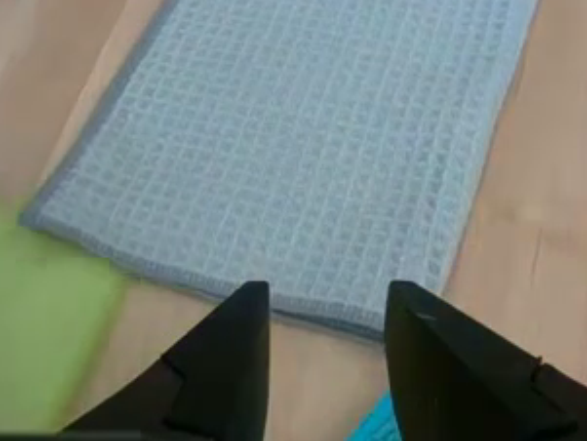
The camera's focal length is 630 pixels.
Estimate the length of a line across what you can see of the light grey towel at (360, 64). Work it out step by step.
Real span ≈ 17.1 cm
Opposite edges: (168, 2), (498, 109)
Span in pixels = √((498 − 168)² + (109 − 2)²) = 347 px
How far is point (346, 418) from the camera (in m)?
0.226
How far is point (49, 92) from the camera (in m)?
0.309
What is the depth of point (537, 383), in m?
0.068
